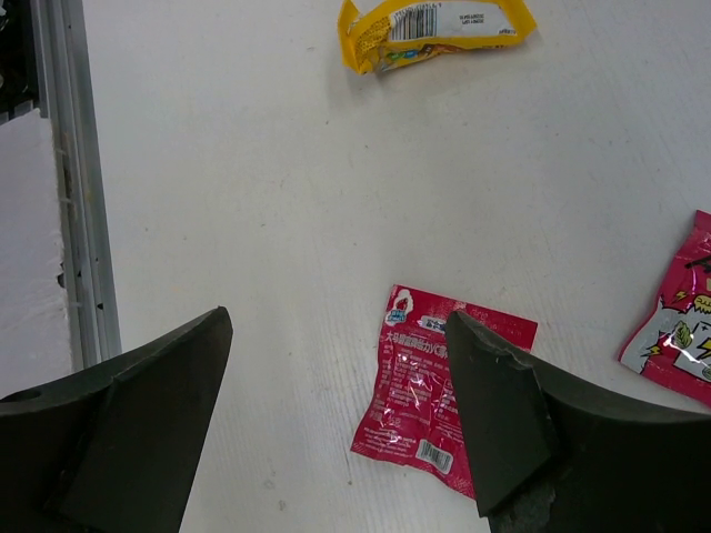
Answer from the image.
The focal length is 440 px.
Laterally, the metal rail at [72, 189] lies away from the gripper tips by 246 mm left.
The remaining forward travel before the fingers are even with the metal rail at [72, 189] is 215 mm.
